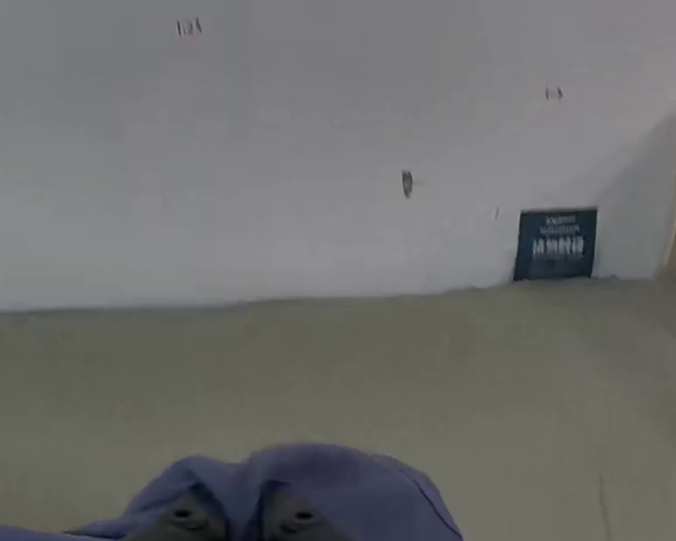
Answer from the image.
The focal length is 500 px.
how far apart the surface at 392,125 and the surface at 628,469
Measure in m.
Looks like 0.602 meters.
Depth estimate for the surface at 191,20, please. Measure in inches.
26.7 inches or so.
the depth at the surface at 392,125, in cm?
The surface at 392,125 sits about 79.1 centimeters away.
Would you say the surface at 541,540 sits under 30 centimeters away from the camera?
nope
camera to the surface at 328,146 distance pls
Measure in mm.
I'd estimate 793 millimeters.
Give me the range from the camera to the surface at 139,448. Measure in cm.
52.0 centimeters from the camera.
